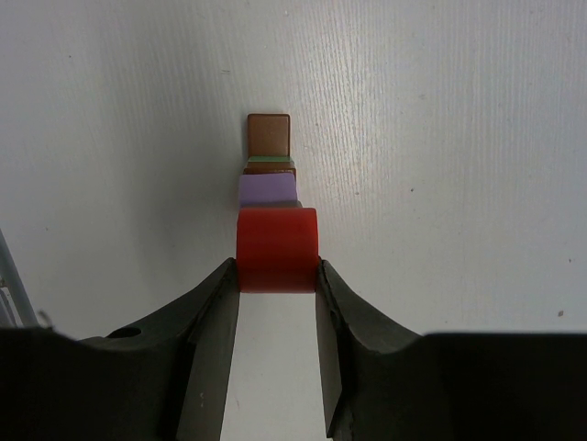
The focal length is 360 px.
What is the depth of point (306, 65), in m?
0.266
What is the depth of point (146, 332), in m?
0.073
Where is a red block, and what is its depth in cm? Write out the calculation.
Position in the image: (278, 259)
Opposite edges: (277, 209), (277, 291)
Size in pixels = 291 - 209 = 82 px
Real size ≈ 3.3 cm
Depth = focal length · real size / size in pixels = 360 · 3.3 / 82 = 14.5 cm
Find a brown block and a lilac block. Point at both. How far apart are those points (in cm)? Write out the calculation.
Brown block: pixel (268, 130), depth ≈ 26.9 cm
Lilac block: pixel (266, 188), depth ≈ 18.9 cm
Offset in the image plane ≈ 5.2 cm
Depth offset = 26.9 - 18.9 = 8.0 cm
Distance = √(offset in the image plane² + depth offset²) = √(5.2² + 8.0²) = 9.5 cm
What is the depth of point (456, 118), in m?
0.284
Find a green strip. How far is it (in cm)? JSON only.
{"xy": [253, 158], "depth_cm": 26.8}
